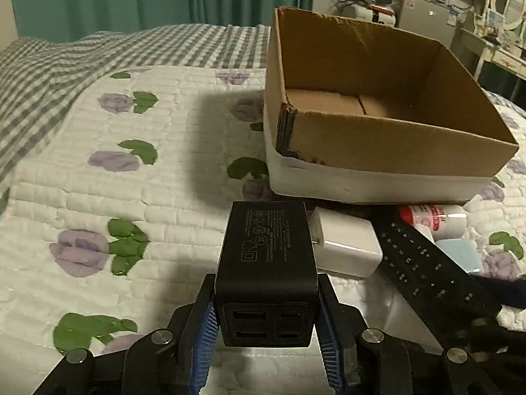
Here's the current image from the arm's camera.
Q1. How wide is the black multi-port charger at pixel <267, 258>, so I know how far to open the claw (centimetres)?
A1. 3.7

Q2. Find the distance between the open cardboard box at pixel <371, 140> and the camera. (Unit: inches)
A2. 6.9

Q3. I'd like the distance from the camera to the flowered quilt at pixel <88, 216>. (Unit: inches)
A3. 7.3

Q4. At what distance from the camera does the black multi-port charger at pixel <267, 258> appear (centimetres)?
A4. 11.0

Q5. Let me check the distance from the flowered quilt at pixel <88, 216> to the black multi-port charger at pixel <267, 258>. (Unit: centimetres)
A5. 15.3

